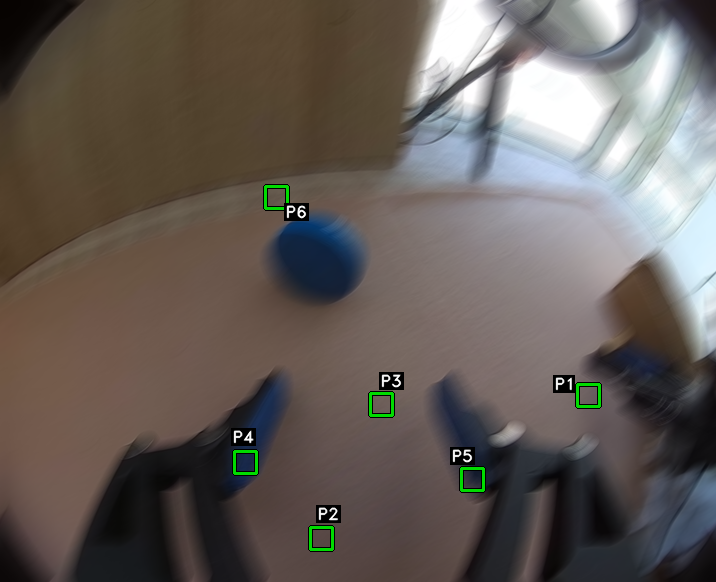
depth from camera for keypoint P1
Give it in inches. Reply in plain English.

Looking through the camera, keypoint P1 is about 6.1 inches away.

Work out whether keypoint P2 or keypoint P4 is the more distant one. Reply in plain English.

Between keypoint P2 and keypoint P4, the object deeper in the scene is keypoint P2.

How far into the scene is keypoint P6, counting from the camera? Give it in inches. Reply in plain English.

The distance between the lens and keypoint P6 is 8.2 inches.

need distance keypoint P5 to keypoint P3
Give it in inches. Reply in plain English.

The Euclidean distance from keypoint P5 to keypoint P3 measures 2.9 inches.

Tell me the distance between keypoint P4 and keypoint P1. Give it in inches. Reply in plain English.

In the real scene, keypoint P4 and keypoint P1 are separated by 9.3 inches, point to point.

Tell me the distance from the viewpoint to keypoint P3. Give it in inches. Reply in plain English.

The image puts keypoint P3 at a depth of 5.3 inches.

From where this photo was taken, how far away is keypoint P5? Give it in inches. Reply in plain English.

The camera's distance to keypoint P5 comes out to 2.5 inches.

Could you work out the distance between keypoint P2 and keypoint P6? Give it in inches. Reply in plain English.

A straight line from keypoint P2 to keypoint P6 would be 9.2 inches long.

